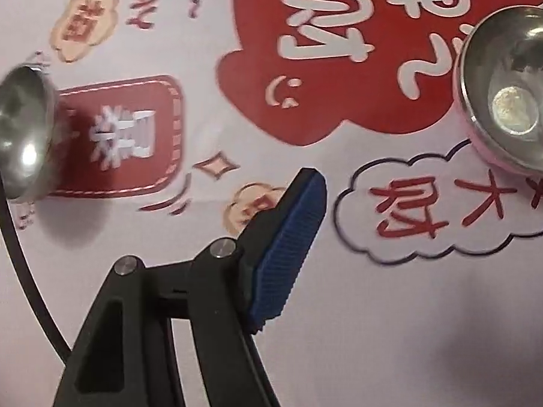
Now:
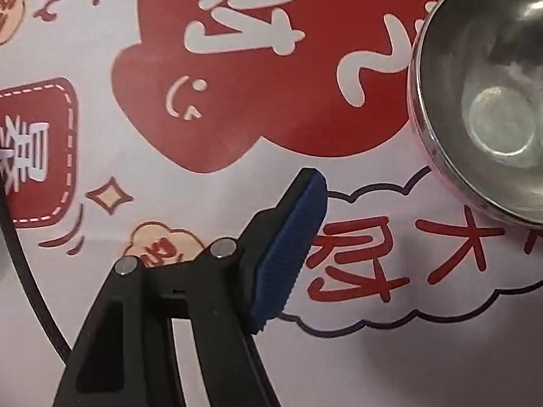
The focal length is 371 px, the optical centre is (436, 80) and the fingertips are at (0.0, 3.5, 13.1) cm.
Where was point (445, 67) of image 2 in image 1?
[478, 74]
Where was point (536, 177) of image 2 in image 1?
[538, 148]
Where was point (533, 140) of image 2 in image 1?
[537, 123]
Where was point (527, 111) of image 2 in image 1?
[533, 103]
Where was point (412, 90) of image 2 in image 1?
[457, 91]
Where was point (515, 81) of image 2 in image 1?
[524, 82]
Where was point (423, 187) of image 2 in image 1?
[461, 156]
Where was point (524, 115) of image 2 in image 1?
[531, 106]
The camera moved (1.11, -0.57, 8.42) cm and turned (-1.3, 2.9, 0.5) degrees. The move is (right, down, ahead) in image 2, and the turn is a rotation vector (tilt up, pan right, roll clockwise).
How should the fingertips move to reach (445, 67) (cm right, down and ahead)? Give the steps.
Same point in image 1: (478, 74)
Lens distortion: small
Without the rotation = (478, 74) rotated by (1.3, -2.9, -0.5) degrees = (459, 65)
Disparity in x = 459 - 445 = 14 px
Pixels from centre = 459 - 436 = 23 px
Depth = (focal length * move right - pixels from centre * move ahead) / disparity = (371 * 1.11 - 23 * 8.42) / 14 = (411.81 - 193.66) / 14 = 218.15 / 14 = 15.6 cm
Right of the camera = (x - centre x) * depth / focal length = (445 - 436) * 15.6 / 371 = 0.4 cm
Down from the camera = (y - centre y) * depth / focal length = (67 - 80) * 15.6 / 371 = -0.5 cm
From the fingertips = (right, down, depth) - fingertips = (0.4, -0.5, 15.6) - (0.0, 3.5, 13.1) = (0.4, -4.0, 2.5) cm
Would closing now pinch that exact spot? no
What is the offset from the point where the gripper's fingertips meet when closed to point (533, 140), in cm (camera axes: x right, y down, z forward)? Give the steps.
Same point in image 1: (537, 123)
Lens distortion: small
Without the rotation = (537, 123) rotated by (1.3, -2.9, -0.5) degrees = (517, 113)
Disparity in y = 113 - 140 = -27 px
Pixels from centre = 113 - 80 = 33 px
Depth = (focal length * move down - pixels from centre * move ahead) / disparity = (371 * (-0.57) - 33 * 8.42) / (-27) = (-211.47 - 277.86) / (-27) = -489.33 / (-27) = 18.1 cm
Right of the camera: about 4.9 cm
Down from the camera: about 3.1 cm
From the fingertips = (right, down, depth) - fingertips = (4.9, 3.1, 18.1) - (0.0, 3.5, 13.1) = (4.9, -0.4, 5.0) cm
Would closing now pinch that exact spot? no
